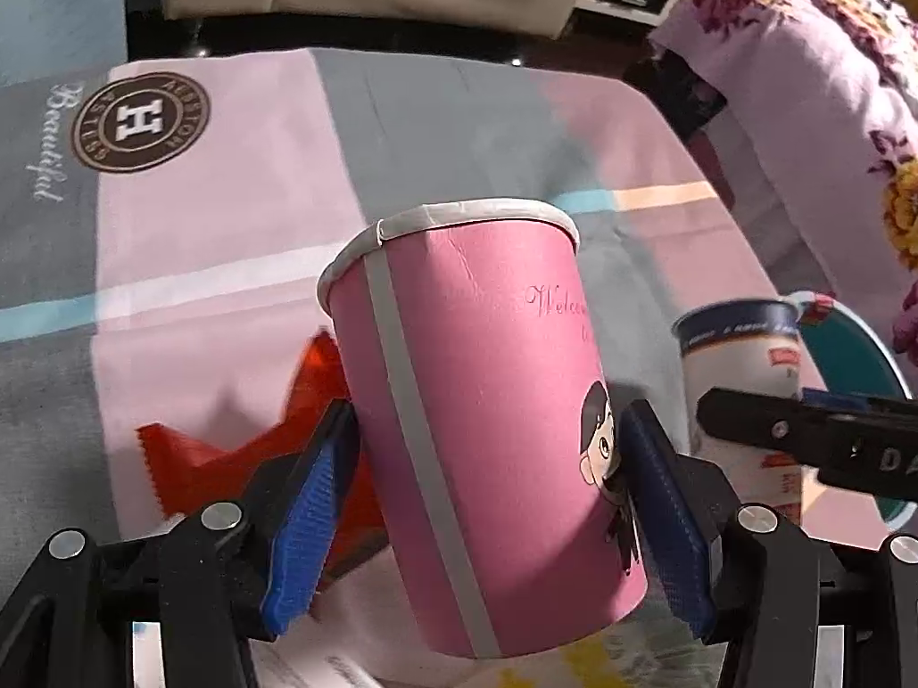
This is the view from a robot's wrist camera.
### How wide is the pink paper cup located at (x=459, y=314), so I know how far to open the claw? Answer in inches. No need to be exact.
2 inches

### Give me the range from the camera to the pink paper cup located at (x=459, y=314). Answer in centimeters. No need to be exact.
10 centimeters

